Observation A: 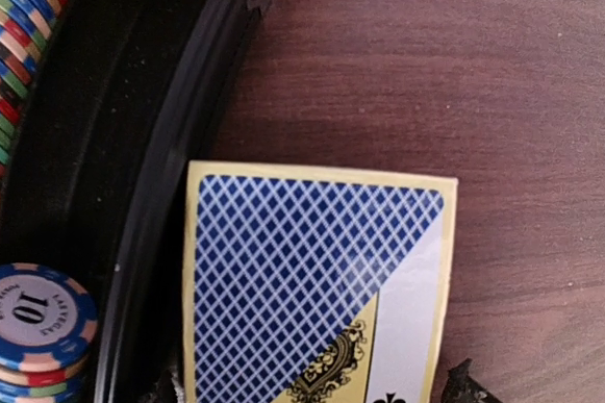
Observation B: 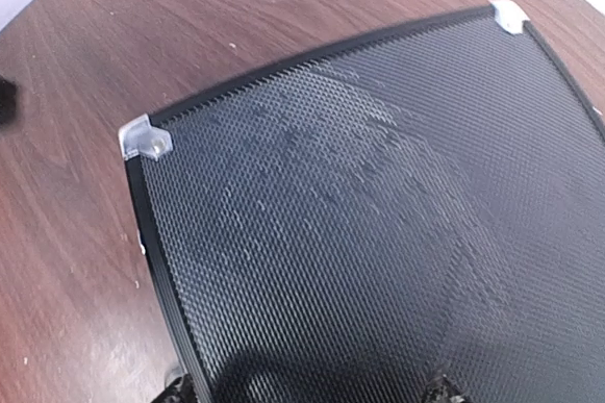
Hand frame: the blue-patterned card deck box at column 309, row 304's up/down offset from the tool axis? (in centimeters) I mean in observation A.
Up by 3.5 centimeters
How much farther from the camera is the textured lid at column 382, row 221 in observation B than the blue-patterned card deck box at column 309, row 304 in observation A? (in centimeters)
3.7 centimeters
